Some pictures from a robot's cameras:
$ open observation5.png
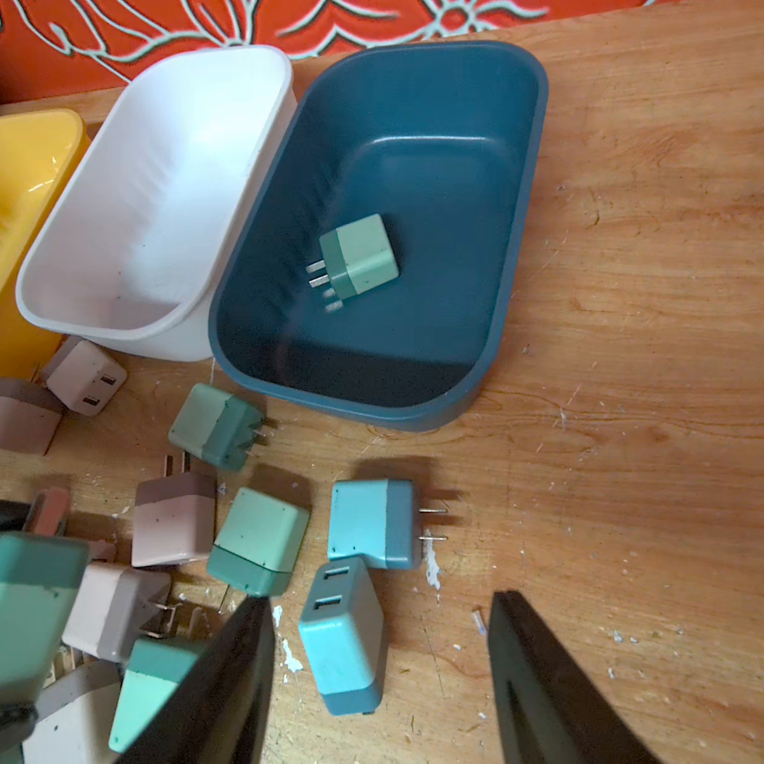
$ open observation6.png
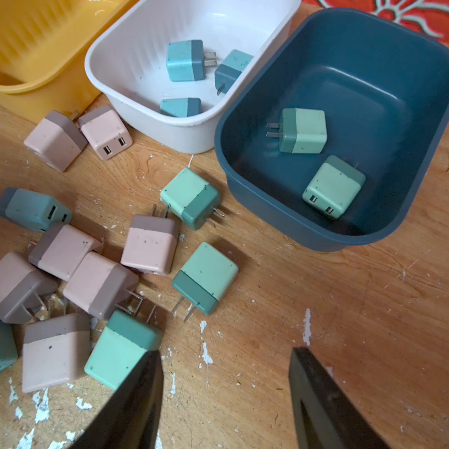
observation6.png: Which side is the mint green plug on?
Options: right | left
right

